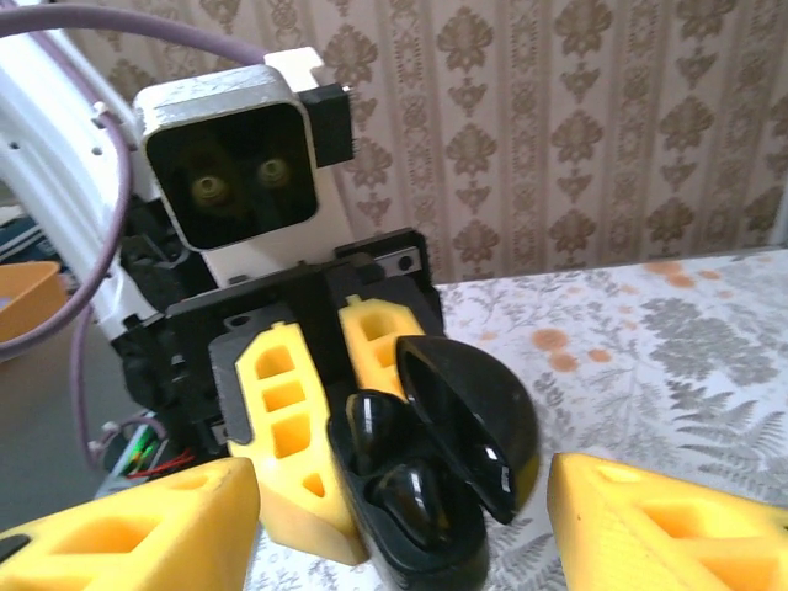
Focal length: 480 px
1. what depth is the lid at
about 87 mm
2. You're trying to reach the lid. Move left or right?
right
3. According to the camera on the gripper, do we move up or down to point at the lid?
up
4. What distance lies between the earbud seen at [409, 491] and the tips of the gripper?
about 4 mm
